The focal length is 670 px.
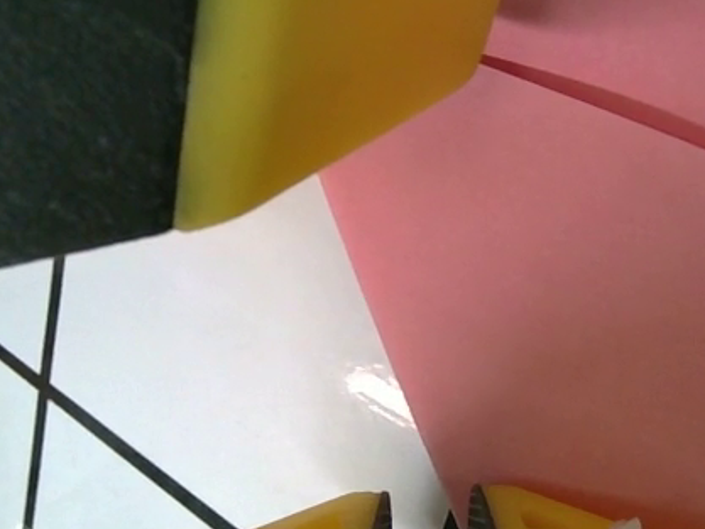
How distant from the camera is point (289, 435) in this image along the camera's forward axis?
11.4 centimetres

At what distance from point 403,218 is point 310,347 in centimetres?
2.8

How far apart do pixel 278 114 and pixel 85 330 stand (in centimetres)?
11.2

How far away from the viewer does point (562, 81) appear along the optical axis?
0.263 feet

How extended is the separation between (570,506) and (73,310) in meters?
0.108

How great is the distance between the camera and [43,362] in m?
0.155

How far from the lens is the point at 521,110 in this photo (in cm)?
8.4

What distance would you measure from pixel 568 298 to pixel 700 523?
0.104ft

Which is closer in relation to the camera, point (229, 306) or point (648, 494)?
point (648, 494)

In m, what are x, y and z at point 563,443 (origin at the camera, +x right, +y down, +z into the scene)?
(0.028, 0.024, 0.086)

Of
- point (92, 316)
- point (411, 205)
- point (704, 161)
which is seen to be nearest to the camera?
point (704, 161)

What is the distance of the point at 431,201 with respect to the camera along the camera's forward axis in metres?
0.093

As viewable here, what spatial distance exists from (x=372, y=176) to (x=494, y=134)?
0.020 m

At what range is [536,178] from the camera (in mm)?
84

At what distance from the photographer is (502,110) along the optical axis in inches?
3.36

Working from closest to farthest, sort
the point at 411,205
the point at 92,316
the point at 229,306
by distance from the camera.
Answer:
the point at 411,205, the point at 229,306, the point at 92,316

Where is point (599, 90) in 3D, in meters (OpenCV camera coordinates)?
(0.030, -0.021, 0.078)

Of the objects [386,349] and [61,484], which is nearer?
[386,349]

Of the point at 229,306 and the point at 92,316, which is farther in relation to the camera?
the point at 92,316

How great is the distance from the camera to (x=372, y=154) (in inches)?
3.85

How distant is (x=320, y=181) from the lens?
0.342 feet

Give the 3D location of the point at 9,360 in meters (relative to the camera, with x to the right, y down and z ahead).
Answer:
(-0.080, 0.023, 0.164)

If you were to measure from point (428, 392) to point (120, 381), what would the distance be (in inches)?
2.84
